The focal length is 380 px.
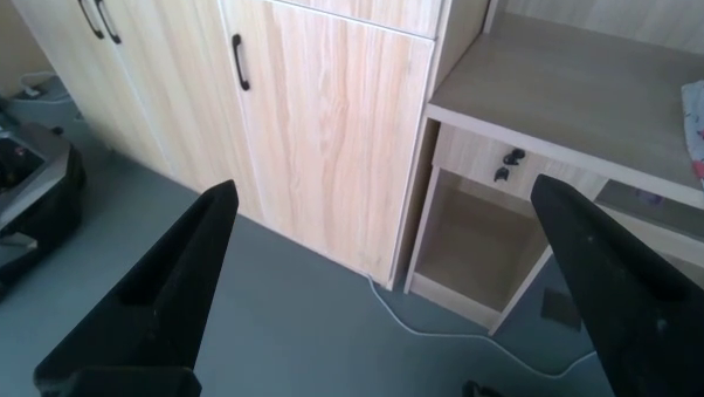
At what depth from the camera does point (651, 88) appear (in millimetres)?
678

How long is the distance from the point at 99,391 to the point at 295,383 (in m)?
0.951

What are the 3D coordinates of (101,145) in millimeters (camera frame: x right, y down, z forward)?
(-922, -192, 1386)

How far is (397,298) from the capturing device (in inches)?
41.93

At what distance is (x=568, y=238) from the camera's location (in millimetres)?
110

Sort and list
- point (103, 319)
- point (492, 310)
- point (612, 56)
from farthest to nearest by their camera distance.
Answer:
point (492, 310) → point (612, 56) → point (103, 319)

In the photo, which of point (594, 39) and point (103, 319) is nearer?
point (103, 319)

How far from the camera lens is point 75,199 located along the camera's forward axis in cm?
112.2

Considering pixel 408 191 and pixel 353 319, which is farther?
pixel 353 319

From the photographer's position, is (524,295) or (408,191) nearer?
(408,191)

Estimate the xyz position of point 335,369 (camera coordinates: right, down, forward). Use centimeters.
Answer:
(-4.3, 42.5, 93.5)

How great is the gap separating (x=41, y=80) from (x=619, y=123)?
198.9 centimetres

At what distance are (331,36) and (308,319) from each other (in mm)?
708

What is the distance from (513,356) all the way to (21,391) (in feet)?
3.919

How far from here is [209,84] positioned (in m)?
0.845

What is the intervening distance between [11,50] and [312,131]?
147.1cm

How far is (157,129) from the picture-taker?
1072 mm

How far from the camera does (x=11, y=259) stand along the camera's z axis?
0.990 metres

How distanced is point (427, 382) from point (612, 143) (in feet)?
2.183

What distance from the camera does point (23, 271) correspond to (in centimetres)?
106.1

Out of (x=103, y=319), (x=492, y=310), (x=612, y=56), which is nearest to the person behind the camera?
(x=103, y=319)

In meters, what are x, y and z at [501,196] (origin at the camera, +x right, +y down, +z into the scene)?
(0.433, -0.005, 1.120)

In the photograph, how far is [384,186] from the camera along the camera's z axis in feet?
2.617
